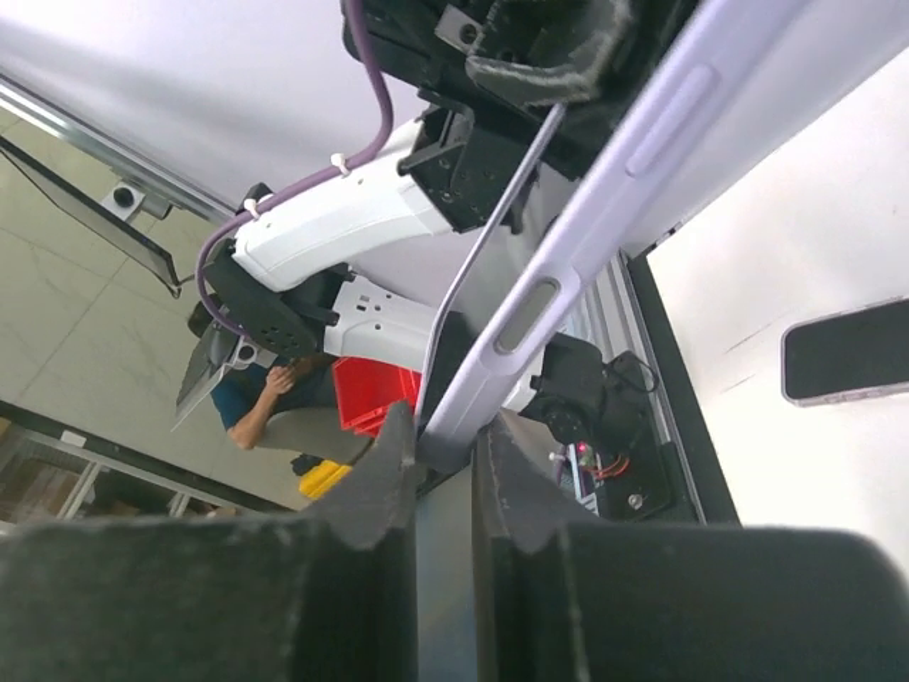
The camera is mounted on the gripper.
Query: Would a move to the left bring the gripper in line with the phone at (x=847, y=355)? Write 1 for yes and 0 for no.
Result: 0
